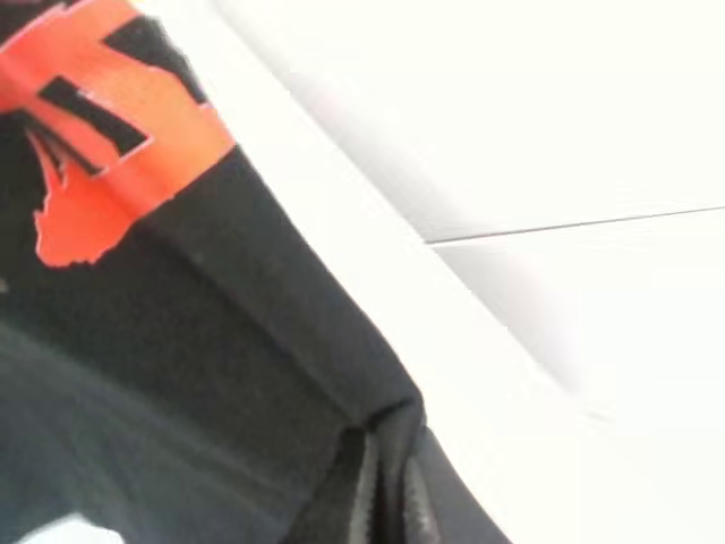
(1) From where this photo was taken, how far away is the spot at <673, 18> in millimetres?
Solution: 422 millimetres
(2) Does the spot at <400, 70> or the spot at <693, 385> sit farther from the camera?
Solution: the spot at <693, 385>
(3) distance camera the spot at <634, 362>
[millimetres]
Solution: 531 millimetres
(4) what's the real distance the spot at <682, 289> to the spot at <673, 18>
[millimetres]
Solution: 191 millimetres
